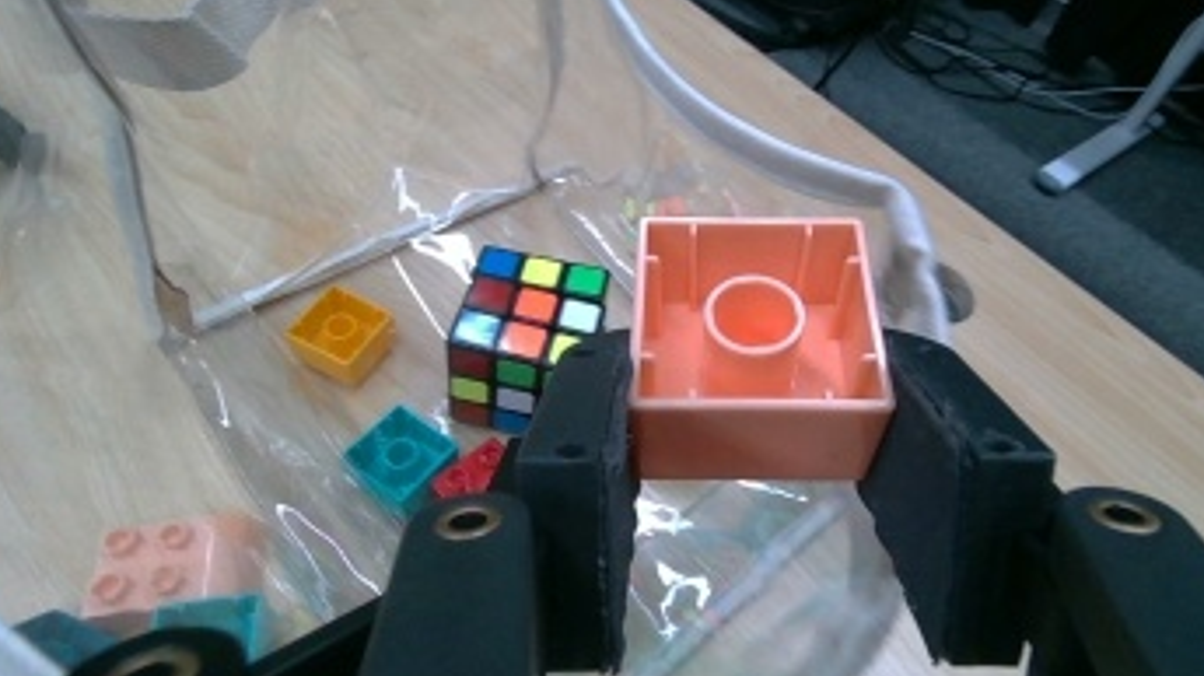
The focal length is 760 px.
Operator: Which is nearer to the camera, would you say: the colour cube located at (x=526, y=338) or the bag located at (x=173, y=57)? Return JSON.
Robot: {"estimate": "bag"}
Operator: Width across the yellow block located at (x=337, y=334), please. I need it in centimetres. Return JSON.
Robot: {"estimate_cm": 3.8}
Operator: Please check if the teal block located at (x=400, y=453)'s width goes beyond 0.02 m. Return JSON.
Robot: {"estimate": true}
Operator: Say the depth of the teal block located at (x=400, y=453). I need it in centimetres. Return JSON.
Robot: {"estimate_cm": 29.8}
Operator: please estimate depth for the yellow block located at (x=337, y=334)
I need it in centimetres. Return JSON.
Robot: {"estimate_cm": 32.9}
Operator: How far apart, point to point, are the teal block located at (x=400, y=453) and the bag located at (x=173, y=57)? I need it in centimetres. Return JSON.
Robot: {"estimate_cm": 15.5}
